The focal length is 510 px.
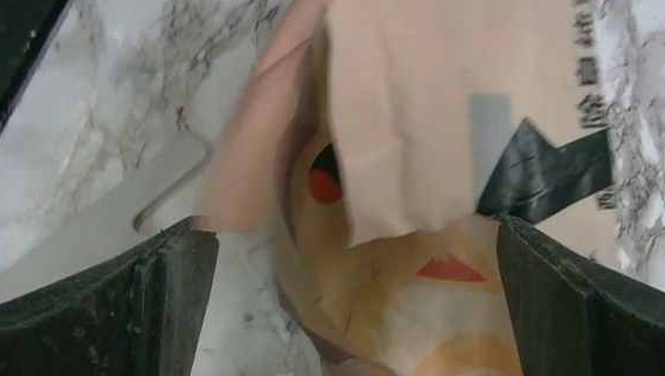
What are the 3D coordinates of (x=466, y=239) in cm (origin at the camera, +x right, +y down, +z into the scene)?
(5.2, 2.0, 19.4)

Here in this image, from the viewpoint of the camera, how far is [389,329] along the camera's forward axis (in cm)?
19.7

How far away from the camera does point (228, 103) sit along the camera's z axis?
30.0 cm

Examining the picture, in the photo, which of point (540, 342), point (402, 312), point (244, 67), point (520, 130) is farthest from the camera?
point (244, 67)

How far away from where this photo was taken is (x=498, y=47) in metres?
0.146

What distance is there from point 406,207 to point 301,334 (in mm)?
179

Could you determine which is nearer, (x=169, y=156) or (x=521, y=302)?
(x=521, y=302)

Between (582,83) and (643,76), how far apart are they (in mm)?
318

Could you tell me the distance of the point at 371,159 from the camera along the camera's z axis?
12.8 centimetres

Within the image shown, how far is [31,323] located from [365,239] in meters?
0.075

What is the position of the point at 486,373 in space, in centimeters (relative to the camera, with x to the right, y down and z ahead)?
(6.1, 7.3, 19.9)

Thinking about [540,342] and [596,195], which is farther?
[596,195]

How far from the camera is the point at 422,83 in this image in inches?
5.35

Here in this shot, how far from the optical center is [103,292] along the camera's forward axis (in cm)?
9.4

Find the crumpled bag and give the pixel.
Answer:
(424, 55)

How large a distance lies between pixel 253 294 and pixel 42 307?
20.2cm

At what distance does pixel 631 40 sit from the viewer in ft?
1.351

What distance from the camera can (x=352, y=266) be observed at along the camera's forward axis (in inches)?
7.93
